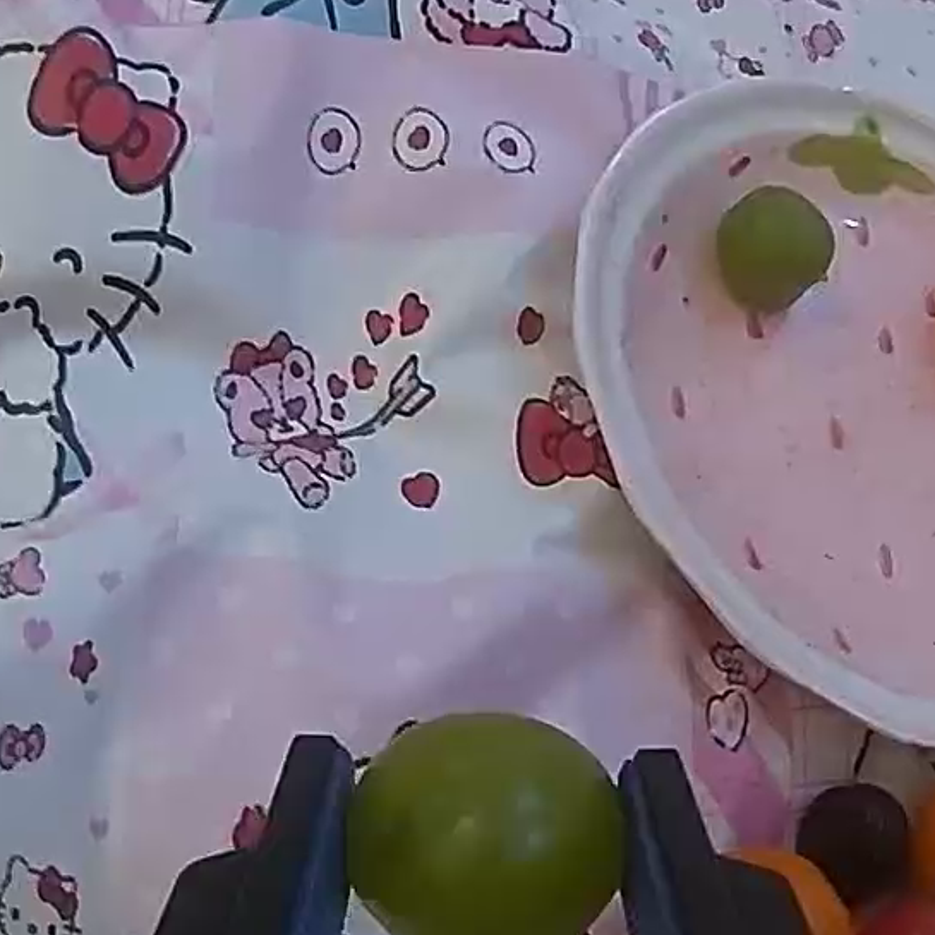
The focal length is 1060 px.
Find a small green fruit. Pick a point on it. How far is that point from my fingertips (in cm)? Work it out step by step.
Where the fingertips would meet: pixel (478, 782), depth ≈ 13.1 cm
Small green fruit: pixel (771, 244), depth ≈ 26.3 cm
Ahead = object depth - fingertip depth = 26.3 - 13.1 = 13.2 cm
Right of the fingertips ≈ 7.6 cm
Down from the fingertips ≈ -10.3 cm
Distance = sqrt(ahead^2 + right^2 + down^2) = sqrt(13.2^2 + 7.6^2 + (-10.3)^2) = 18.4 cm
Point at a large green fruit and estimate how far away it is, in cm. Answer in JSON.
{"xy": [484, 844], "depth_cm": 10.4}
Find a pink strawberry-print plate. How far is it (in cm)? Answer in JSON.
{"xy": [904, 506], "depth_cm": 26.6}
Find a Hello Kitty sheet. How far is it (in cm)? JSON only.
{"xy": [64, 301], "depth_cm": 22.1}
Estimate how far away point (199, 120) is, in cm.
23.5
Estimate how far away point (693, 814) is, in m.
0.10
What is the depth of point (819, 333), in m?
0.28
